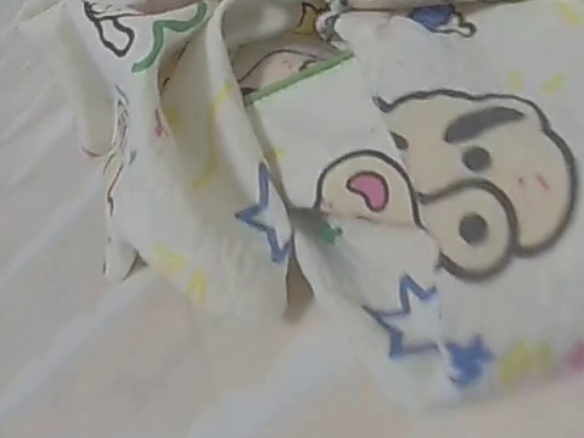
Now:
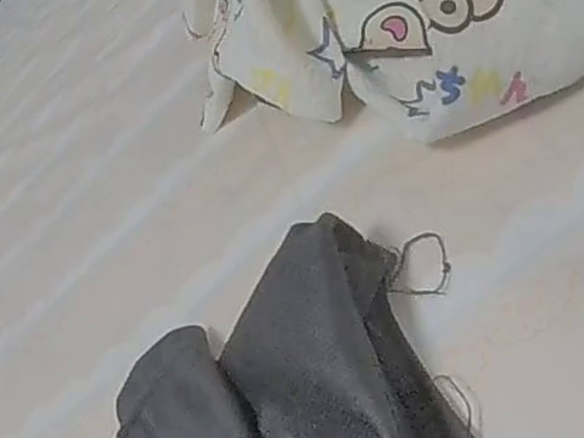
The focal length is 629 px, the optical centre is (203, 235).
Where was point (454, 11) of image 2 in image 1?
[484, 237]
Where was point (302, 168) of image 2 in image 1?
[231, 380]
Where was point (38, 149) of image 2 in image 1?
out of view
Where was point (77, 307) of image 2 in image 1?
out of view
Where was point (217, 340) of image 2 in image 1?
out of view
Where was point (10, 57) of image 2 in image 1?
out of view
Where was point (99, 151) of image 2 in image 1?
out of view
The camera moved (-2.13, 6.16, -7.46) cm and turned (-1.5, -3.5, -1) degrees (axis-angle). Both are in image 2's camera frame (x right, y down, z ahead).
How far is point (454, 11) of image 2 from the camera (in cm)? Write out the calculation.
In image 1: (484, 237)
Lens distortion: too large to triangulate
Estimated depth ≈ 16.5 cm
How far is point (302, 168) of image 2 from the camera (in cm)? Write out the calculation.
In image 1: (231, 380)
Lens distortion: small
With the camera's turn undone = (231, 380) rotated by (1.5, 3.5, 1) degrees = (267, 364)
Shift in y = 364 − 168 = 196 px
Pixels from centre = 364 − 235 = 129 px
Depth = (focal length × move down − pixels from centre × move ahead) / shift = (629 × 6.16 − 129 × (-7.46)) / 196 = (3874.64 − (-962.34)) / 196 = 4836.98 / 196 = 24.7 cm
